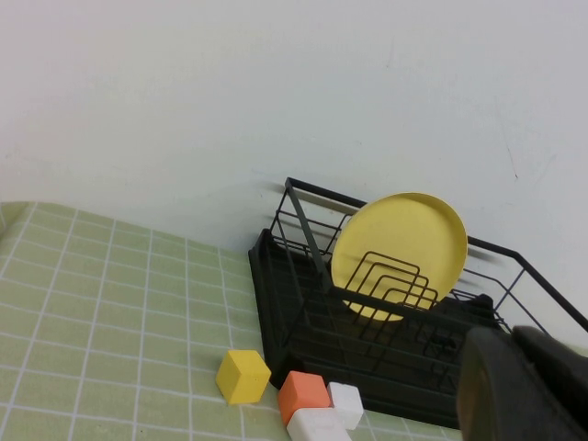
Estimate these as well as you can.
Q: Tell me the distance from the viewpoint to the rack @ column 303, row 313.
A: 0.608 m.
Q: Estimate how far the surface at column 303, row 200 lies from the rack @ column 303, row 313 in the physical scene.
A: 0.272 m.
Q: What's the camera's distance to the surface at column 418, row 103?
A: 0.805 m.
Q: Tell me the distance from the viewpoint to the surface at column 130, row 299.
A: 0.648 m.
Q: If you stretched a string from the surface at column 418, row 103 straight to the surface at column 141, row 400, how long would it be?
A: 0.551 m.
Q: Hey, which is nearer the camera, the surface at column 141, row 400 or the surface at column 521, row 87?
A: The surface at column 141, row 400.
